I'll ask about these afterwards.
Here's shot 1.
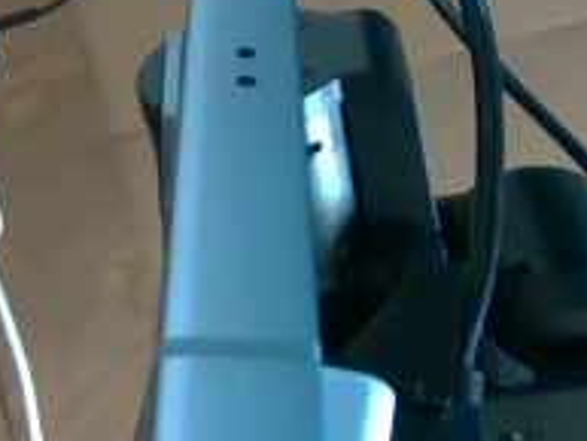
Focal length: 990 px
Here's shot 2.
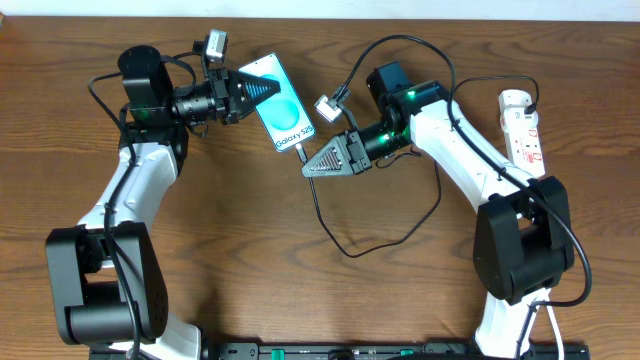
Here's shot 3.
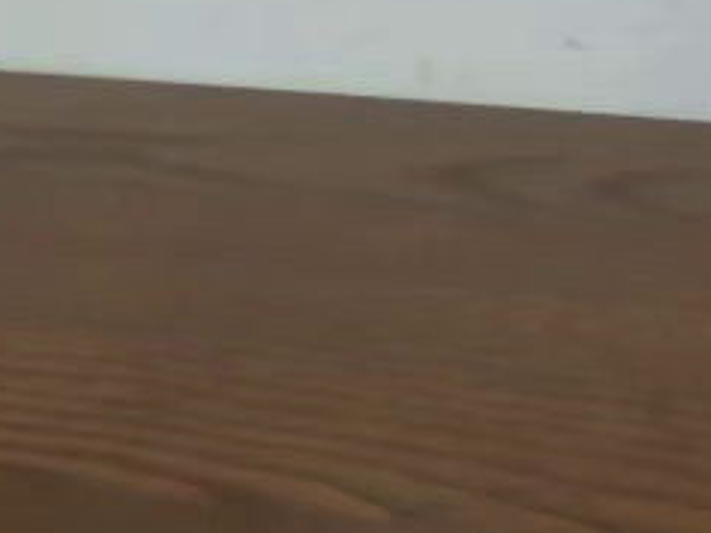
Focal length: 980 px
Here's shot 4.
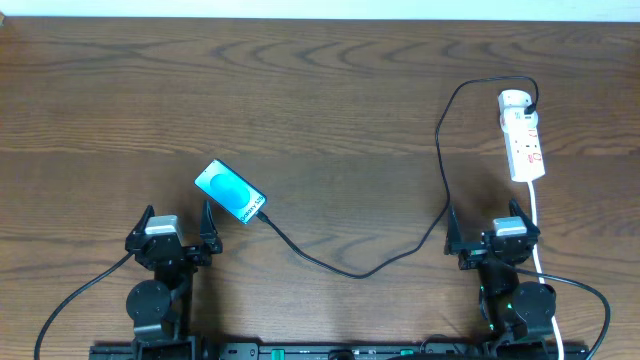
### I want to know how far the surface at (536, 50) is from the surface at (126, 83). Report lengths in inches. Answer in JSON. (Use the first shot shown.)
{"estimate_in": 15.9}

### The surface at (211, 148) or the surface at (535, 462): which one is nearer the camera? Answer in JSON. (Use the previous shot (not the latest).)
{"estimate": "surface at (535, 462)"}

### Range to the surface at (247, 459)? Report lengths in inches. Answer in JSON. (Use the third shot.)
{"estimate_in": 13.6}

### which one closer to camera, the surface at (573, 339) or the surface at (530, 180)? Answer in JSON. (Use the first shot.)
{"estimate": "surface at (573, 339)"}

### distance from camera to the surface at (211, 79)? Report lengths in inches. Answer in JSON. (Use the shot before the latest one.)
{"estimate_in": 24.8}

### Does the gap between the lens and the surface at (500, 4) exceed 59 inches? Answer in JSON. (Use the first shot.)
{"estimate": false}

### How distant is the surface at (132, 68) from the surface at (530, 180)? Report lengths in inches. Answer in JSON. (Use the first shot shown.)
{"estimate_in": 29.0}

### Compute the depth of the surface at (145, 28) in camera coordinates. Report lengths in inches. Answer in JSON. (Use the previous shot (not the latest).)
{"estimate_in": 24.4}

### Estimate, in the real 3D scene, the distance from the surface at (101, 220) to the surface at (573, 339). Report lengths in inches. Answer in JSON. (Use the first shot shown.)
{"estimate_in": 28.1}

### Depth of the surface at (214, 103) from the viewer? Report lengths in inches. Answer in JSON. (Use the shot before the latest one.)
{"estimate_in": 24.1}

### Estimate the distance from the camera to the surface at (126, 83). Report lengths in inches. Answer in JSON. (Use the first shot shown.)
{"estimate_in": 39.5}

